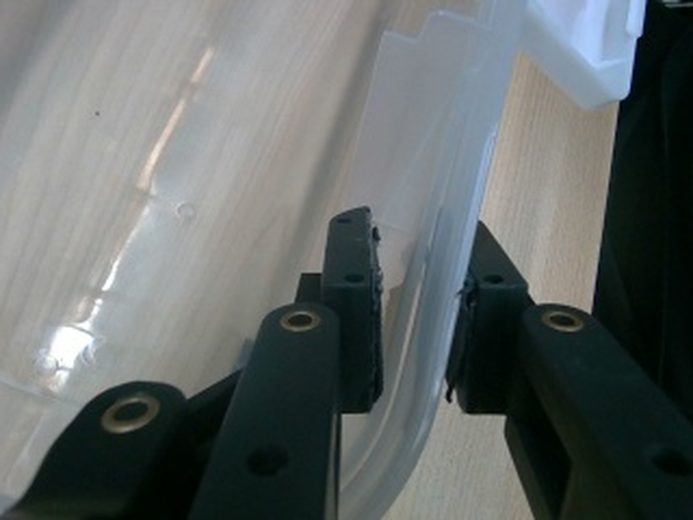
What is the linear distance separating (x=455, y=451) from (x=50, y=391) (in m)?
0.134

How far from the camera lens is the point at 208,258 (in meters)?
0.169

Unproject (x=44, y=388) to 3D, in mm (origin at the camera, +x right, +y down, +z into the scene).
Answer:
(-96, 41, 153)

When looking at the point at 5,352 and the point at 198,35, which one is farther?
the point at 198,35

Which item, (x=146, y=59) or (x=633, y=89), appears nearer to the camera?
(x=146, y=59)

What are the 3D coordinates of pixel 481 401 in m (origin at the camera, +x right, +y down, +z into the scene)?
(0.022, 0.023, 0.074)

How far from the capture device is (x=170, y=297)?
0.165 meters

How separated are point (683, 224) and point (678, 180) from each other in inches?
0.98

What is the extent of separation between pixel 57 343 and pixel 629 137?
29.6cm

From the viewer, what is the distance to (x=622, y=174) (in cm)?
25.5

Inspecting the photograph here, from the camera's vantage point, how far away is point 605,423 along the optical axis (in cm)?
4.7

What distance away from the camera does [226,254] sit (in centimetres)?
17.1

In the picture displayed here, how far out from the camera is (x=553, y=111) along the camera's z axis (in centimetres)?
20.3

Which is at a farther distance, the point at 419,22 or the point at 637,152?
the point at 637,152

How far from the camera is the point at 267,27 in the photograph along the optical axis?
0.654ft

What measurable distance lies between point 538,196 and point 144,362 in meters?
0.161

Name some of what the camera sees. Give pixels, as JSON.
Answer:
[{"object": "corner wall", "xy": [427, 269]}]

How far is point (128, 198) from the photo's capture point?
172 millimetres
